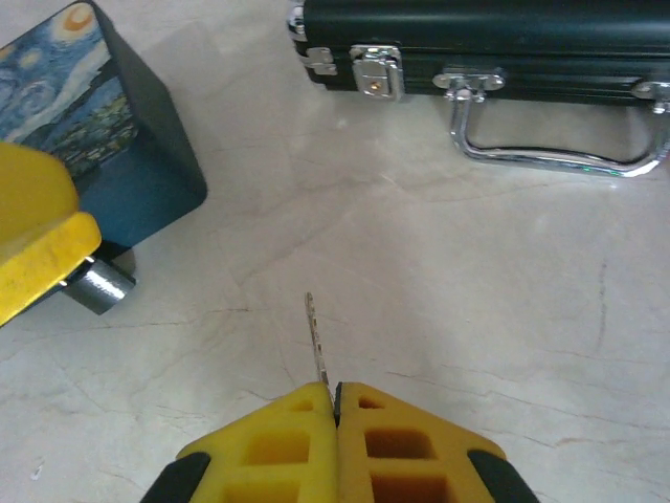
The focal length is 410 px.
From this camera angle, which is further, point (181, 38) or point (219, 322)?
point (181, 38)

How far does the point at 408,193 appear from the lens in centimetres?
23.9

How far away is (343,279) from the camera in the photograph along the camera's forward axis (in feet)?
0.77

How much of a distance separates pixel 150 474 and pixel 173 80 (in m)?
0.27

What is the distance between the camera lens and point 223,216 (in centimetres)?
26.7

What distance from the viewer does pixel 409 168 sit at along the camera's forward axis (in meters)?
0.24

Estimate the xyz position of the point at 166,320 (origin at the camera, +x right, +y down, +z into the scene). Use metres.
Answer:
(-0.101, 0.042, 0.254)

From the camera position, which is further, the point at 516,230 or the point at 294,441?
the point at 516,230

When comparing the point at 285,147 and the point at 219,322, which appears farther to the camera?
the point at 285,147

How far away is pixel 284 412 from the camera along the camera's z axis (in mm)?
76

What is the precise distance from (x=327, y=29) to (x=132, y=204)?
0.15 m

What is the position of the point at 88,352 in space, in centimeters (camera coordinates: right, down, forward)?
(-15.5, 6.4, 26.2)

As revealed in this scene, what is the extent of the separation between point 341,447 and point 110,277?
233 mm

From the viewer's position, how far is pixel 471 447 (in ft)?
0.21

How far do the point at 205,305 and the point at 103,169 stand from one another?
9.5 centimetres

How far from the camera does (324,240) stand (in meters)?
0.24

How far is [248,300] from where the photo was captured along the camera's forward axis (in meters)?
0.24

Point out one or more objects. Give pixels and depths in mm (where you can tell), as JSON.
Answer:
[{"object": "tin", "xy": [146, 177], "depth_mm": 229}, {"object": "key", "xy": [315, 341]}]
